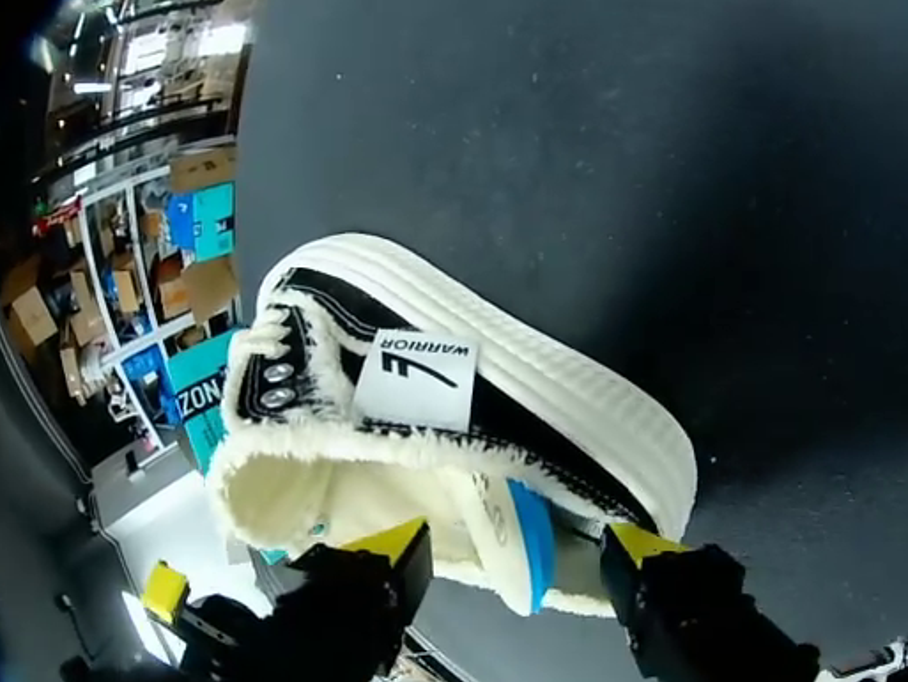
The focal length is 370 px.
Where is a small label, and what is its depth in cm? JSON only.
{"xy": [418, 374], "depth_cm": 11.0}
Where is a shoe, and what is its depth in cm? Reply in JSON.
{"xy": [547, 449], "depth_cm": 10.2}
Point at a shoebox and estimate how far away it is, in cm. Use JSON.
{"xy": [197, 371], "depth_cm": 37.9}
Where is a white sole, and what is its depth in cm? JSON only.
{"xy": [590, 404], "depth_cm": 10.9}
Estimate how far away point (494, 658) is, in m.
0.359
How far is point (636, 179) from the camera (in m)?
0.091
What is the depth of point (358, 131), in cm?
15.0
